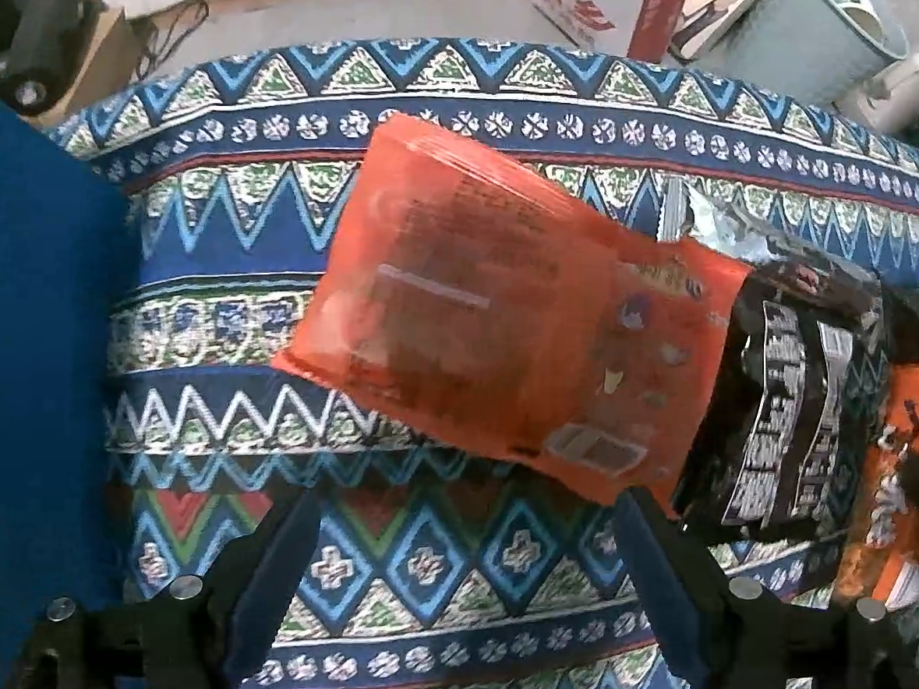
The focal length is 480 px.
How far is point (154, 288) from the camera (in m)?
0.150
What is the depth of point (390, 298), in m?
0.147
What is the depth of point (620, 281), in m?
0.144
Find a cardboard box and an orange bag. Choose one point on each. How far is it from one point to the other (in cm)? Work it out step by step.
Cardboard box: pixel (612, 5), depth ~ 43.8 cm
Orange bag: pixel (477, 307), depth ~ 14.5 cm
Gap in the image plane ~ 44.9 cm
Depth gap = 43.8 - 14.5 = 29.3 cm
Straight-line distance = sqrt(gap in the image plane**2 + depth gap**2) = sqrt(44.9**2 + 29.3**2) = 53.6 cm
